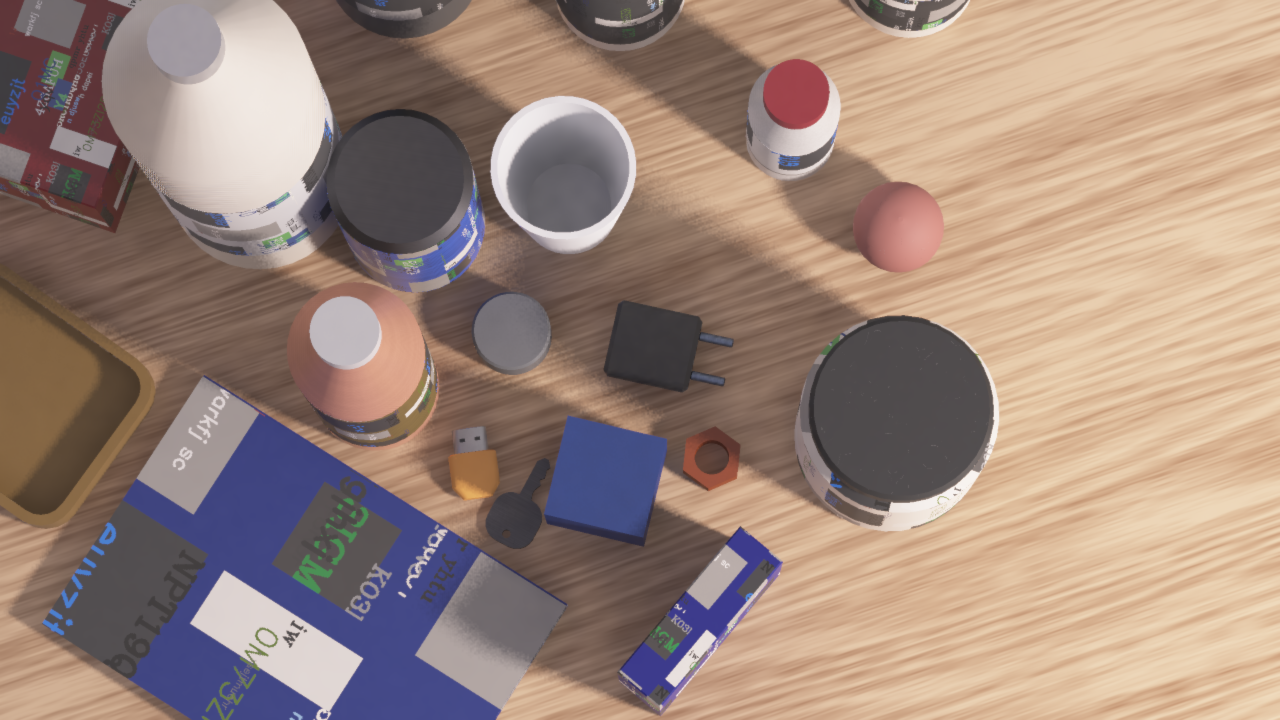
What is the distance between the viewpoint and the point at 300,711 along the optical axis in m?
1.942

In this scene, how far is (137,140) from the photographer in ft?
5.724

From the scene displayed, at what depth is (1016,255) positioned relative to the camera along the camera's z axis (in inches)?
77.94

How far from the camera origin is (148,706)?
1.954 m

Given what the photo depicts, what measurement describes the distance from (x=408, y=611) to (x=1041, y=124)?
14.96 inches

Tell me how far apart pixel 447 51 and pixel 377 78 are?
0.036 m

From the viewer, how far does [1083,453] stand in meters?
1.967

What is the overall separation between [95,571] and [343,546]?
0.117m

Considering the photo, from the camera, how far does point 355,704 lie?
6.371 feet

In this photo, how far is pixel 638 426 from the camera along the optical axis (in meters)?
1.970

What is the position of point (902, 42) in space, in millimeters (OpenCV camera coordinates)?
(126, -152, 1994)

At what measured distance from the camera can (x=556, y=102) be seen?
1.887 meters

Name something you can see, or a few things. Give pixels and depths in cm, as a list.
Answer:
- can [406, 200]: 186.2 cm
- key [518, 512]: 196.1 cm

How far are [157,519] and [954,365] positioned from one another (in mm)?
386

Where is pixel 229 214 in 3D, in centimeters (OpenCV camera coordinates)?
(-18.0, -6.4, 183.0)
